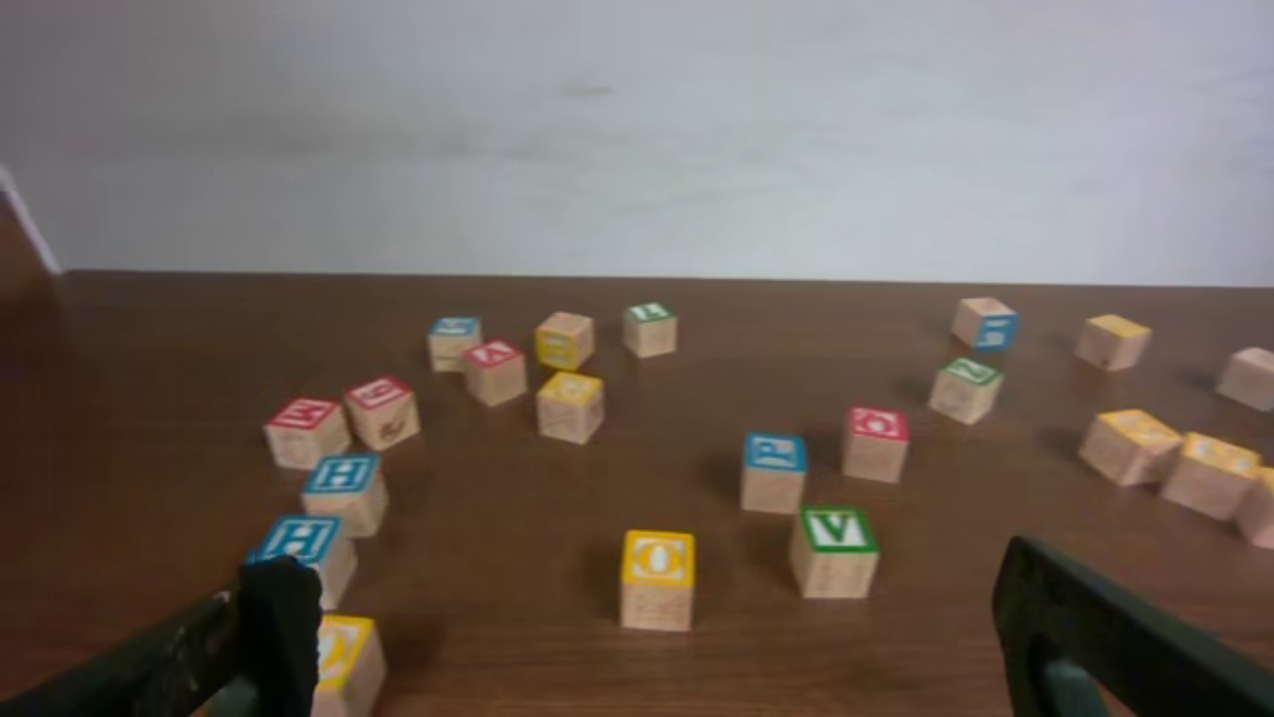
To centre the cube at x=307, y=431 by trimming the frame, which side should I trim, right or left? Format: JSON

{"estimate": "right"}

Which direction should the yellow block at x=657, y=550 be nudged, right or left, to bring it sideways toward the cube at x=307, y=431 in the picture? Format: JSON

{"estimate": "left"}

